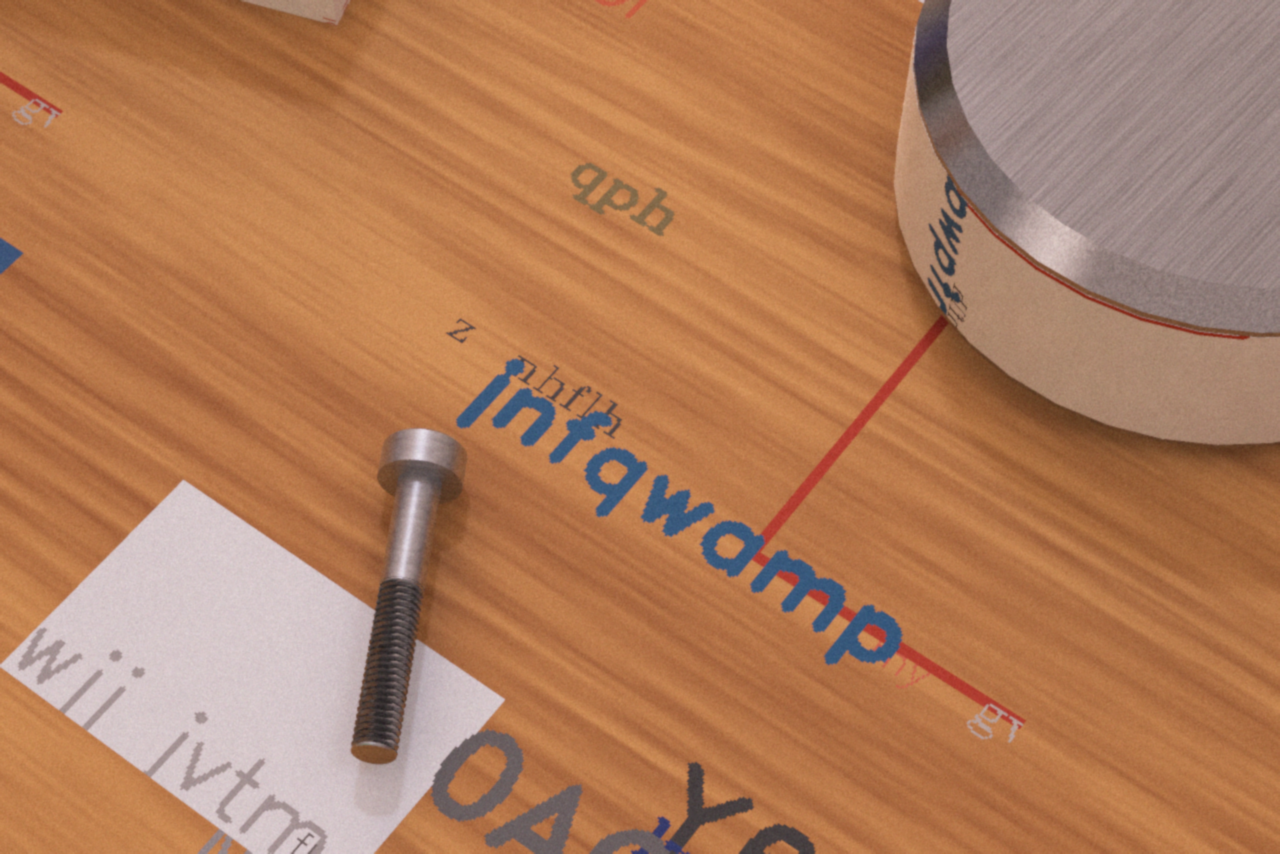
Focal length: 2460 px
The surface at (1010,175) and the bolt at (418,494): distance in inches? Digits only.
3.4
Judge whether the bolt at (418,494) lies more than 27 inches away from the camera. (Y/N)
N
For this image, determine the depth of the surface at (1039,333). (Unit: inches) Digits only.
12.8
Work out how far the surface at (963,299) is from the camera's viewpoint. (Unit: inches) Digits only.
13.2
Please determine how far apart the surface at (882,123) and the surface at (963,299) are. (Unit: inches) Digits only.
1.7
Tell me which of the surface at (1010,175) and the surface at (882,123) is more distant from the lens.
surface at (882,123)
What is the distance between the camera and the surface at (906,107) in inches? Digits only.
13.4
